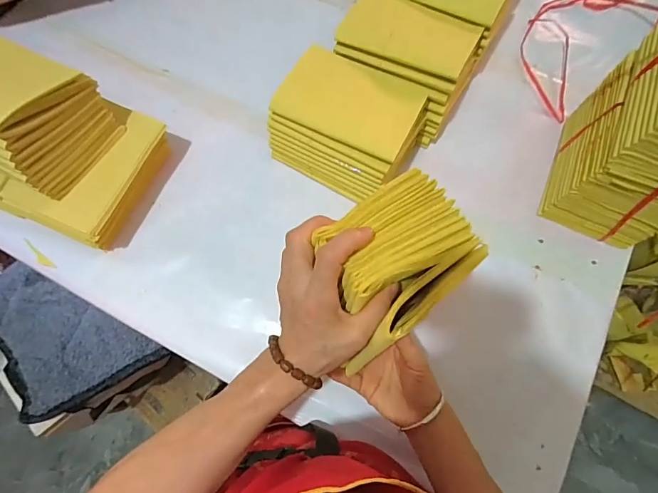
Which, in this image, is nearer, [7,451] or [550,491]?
[550,491]

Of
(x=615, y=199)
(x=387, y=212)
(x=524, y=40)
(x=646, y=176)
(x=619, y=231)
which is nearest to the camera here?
(x=387, y=212)

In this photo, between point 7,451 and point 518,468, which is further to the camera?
point 7,451

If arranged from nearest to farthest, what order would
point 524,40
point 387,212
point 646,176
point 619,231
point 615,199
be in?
point 387,212
point 646,176
point 615,199
point 619,231
point 524,40

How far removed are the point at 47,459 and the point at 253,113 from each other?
133.7 centimetres

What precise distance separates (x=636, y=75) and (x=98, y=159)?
0.605m

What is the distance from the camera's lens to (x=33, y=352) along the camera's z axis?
64.0 cm

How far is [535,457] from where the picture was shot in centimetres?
44.2

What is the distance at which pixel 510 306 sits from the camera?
0.497 m

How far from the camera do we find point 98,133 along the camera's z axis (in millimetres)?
462

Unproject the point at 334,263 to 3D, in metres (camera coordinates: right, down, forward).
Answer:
(0.004, 0.012, 0.275)

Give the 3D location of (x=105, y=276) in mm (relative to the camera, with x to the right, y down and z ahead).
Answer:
(-286, 38, 511)

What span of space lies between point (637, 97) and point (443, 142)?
0.228 m

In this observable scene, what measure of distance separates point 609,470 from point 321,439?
1.301m

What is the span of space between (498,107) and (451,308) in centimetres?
31.9

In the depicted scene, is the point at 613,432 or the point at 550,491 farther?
the point at 613,432

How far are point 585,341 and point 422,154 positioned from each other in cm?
31.3

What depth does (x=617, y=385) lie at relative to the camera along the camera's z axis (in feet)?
3.984

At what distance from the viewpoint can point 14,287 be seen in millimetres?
671

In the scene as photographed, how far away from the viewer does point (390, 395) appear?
41.0 centimetres

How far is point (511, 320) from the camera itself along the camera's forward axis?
0.492 metres

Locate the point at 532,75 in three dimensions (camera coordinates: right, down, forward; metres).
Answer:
(0.311, -0.262, 0.612)

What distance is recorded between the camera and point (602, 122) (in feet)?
1.493
